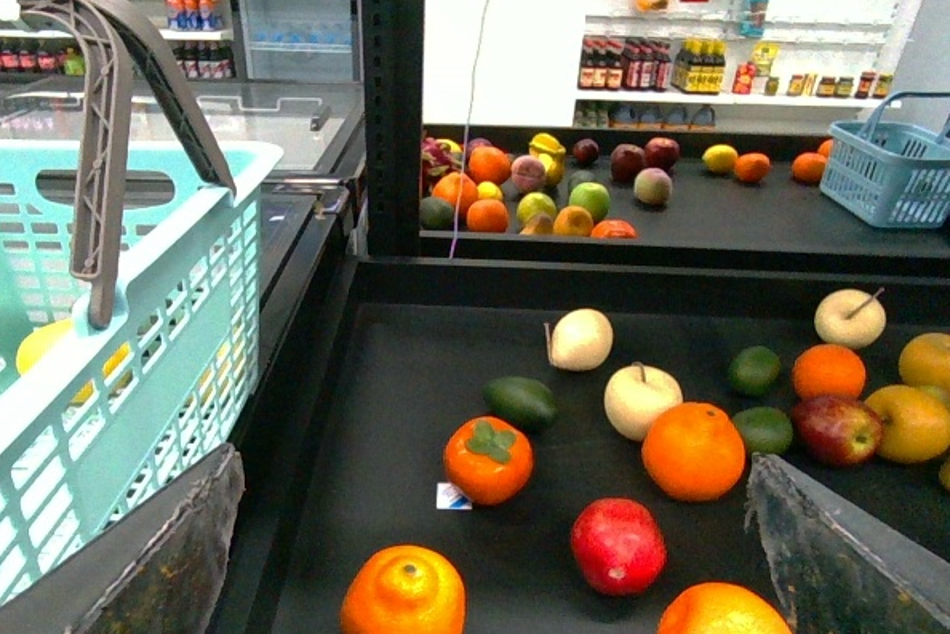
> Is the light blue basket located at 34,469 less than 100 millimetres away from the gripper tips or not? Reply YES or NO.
NO.
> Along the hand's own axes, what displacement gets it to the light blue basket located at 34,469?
Left by 158 millimetres, then down by 90 millimetres, then forward by 101 millimetres.
